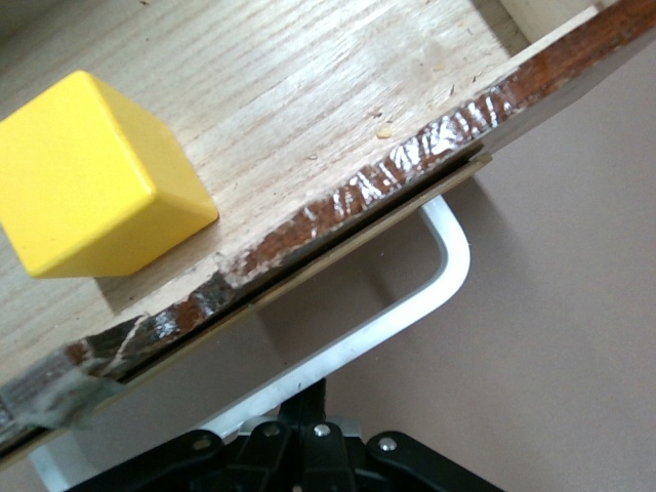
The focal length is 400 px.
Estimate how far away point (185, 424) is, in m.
0.285
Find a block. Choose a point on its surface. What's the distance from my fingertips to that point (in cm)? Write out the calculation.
Where the fingertips would meet: at (306, 400), depth ~ 16.4 cm
Block: at (104, 192), depth ~ 12.2 cm
Forward = object depth - fingertip depth = 12.2 - 16.4 = -4.2 cm
Right of the fingertips ~ -6.0 cm
Down from the fingertips ~ -8.0 cm
Straight-line distance = sqrt(forward**2 + right**2 + down**2) = sqrt((-4.2)**2 + (-6.0)**2 + (-8.0)**2) = 10.8 cm
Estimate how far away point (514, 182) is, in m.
0.266
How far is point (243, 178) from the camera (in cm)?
17.0
